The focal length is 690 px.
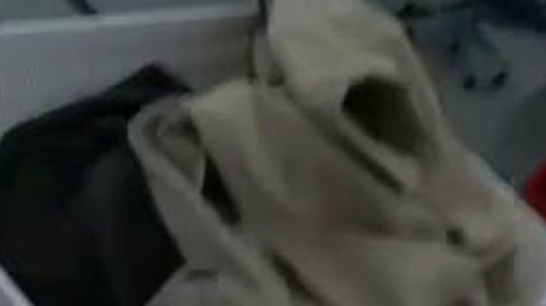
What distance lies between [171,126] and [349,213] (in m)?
0.096

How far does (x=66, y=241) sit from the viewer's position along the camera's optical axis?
352mm

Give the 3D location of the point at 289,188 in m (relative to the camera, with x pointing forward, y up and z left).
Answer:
(0.329, -0.017, -0.009)

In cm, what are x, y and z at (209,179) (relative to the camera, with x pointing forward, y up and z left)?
(34.2, -1.4, 3.0)

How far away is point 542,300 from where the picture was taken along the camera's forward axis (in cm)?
44.7

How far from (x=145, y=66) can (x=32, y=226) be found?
0.381ft

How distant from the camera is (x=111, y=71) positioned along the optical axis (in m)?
0.399

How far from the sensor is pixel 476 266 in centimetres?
34.4

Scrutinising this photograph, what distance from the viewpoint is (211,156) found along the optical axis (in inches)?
13.15

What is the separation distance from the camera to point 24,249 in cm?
35.5

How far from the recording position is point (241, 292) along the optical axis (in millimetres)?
316

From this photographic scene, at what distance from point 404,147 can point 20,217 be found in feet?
0.653

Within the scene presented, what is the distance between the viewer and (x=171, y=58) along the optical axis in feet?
1.423

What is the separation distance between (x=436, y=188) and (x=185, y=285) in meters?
0.137

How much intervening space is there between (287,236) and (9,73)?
0.150 meters

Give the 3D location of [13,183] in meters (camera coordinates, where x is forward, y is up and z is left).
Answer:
(0.368, -0.017, 0.131)

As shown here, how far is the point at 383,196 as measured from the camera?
333 millimetres

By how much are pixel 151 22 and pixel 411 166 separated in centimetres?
16.5
